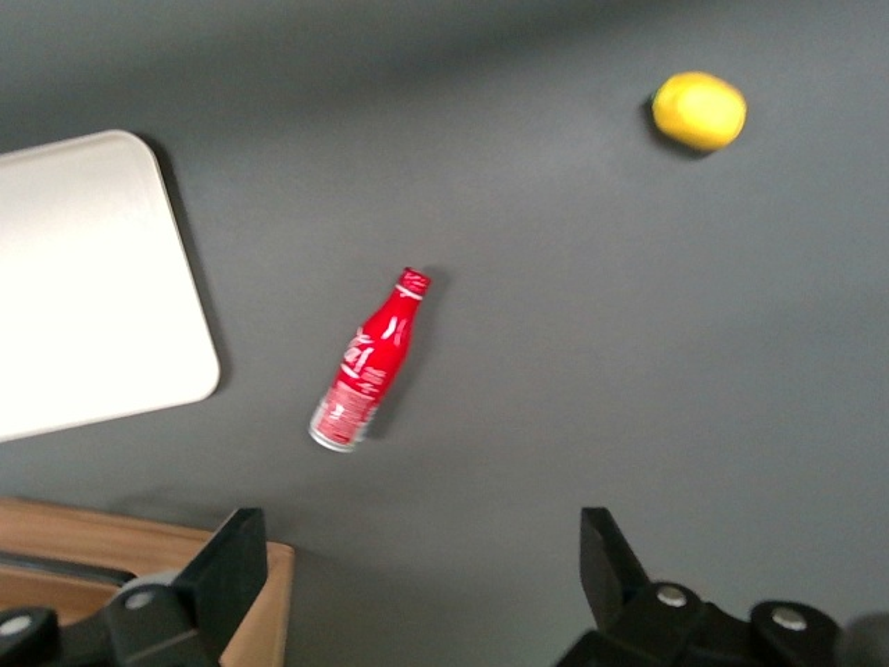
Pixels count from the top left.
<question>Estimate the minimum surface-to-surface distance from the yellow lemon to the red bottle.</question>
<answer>around 0.241m</answer>
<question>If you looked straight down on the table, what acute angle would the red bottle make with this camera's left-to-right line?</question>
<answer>around 62 degrees</answer>
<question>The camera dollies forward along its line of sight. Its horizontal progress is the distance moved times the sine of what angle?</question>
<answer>around 11 degrees</answer>
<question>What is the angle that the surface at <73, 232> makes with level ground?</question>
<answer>around 1 degree</answer>
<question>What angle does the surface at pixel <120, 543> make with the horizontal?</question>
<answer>around 81 degrees</answer>
